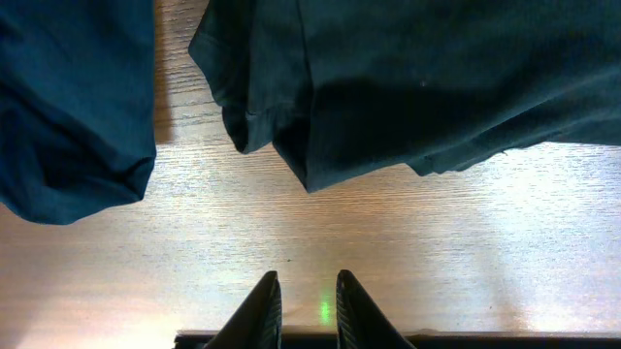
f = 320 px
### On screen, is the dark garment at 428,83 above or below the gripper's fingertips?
Above.

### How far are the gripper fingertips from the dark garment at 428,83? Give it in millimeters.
96 millimeters.

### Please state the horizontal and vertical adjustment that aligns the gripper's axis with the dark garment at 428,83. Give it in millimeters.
Right by 50 millimeters, up by 48 millimeters.

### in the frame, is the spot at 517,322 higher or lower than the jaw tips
Lower.

